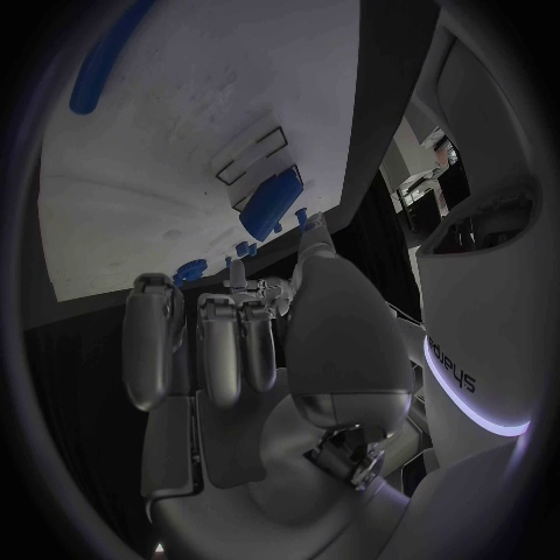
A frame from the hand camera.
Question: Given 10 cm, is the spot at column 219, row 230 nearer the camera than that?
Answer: No.

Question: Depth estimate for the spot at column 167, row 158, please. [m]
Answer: 0.078 m.

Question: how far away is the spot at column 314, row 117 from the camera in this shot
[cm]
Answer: 9.7 cm.

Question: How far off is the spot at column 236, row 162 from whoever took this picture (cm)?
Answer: 10.0 cm.

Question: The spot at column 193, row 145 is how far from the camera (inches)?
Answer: 3.2 in.

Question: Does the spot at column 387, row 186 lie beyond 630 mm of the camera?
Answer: Yes.

